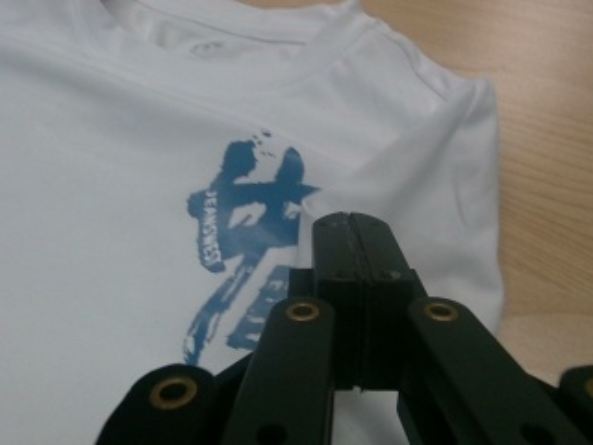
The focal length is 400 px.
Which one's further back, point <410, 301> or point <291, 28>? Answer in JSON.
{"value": "point <291, 28>"}
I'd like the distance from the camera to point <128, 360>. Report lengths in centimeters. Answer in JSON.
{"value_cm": 12.5}
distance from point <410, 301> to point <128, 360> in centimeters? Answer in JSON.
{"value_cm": 9.1}
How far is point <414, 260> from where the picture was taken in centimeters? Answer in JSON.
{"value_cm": 11.3}
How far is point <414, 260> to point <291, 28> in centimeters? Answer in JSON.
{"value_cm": 13.8}
